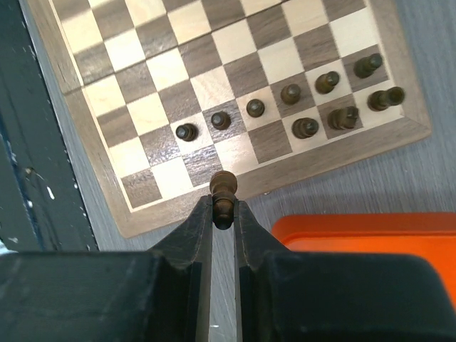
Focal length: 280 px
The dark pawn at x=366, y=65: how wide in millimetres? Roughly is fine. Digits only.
14
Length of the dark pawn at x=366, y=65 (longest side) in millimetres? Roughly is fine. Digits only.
24
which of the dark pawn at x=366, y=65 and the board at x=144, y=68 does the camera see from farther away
board
